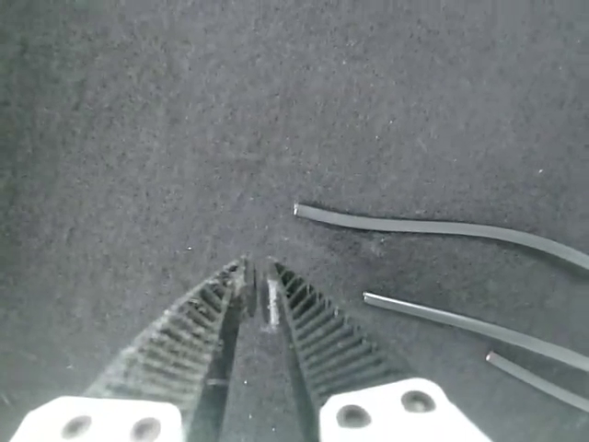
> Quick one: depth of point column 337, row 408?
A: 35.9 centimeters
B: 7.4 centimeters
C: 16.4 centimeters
B
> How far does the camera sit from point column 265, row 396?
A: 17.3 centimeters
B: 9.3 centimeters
A
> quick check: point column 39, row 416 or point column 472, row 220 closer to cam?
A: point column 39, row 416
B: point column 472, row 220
A
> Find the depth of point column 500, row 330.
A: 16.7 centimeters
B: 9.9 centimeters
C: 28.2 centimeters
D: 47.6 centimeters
A
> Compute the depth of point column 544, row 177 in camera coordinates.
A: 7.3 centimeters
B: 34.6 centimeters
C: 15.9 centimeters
C
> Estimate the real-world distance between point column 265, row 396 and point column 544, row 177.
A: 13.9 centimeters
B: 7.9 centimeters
A
